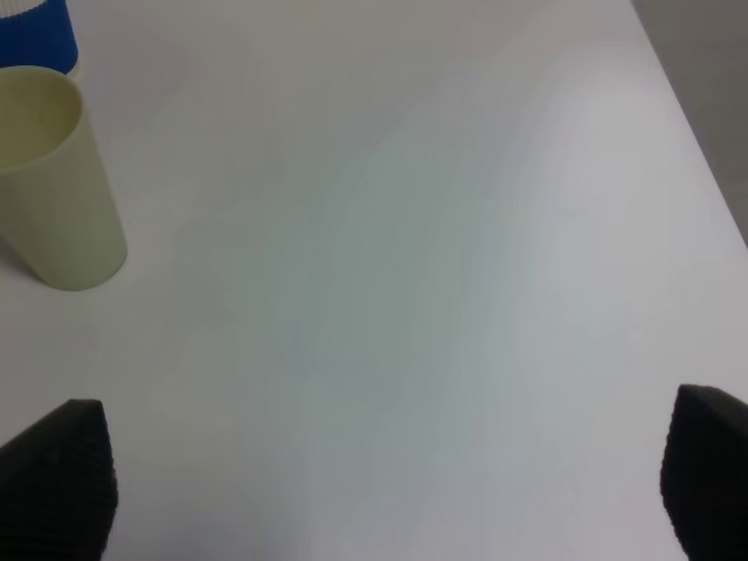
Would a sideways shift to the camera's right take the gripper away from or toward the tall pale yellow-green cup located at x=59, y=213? Away from.
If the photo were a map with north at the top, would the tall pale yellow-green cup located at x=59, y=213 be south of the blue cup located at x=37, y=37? Yes.
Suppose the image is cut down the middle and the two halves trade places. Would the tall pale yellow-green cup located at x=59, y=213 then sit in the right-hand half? Yes.
